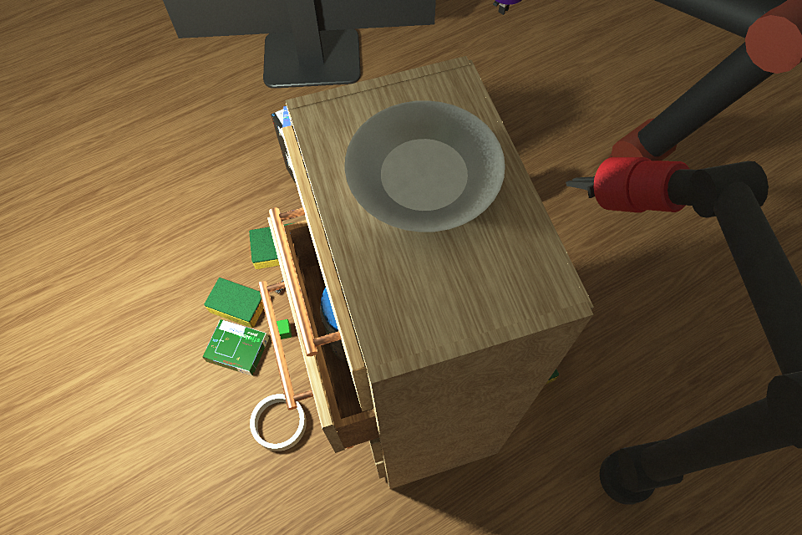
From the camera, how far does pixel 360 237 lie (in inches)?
21.60

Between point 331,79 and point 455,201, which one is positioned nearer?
point 455,201

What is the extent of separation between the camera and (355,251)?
543mm

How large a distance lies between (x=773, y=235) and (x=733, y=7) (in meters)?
0.375

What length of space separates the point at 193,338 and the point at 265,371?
0.498ft

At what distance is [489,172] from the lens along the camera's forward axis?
1.839 ft

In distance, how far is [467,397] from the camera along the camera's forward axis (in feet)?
2.073

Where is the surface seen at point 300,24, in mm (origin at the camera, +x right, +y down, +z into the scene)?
(-213, -512, 1330)

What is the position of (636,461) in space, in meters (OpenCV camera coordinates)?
(0.336, 0.276, 0.899)

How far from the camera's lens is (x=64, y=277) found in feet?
3.971

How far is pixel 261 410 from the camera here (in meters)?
1.083

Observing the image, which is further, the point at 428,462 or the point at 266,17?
the point at 266,17

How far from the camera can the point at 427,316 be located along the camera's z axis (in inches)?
20.28

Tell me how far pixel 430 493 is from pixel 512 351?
57.7 centimetres

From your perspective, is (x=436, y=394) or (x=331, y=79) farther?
(x=331, y=79)

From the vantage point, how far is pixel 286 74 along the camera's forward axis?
56.06 inches

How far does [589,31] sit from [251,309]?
1020mm

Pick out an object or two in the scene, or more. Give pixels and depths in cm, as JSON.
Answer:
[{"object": "sponge", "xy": [235, 303], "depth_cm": 114.4}]
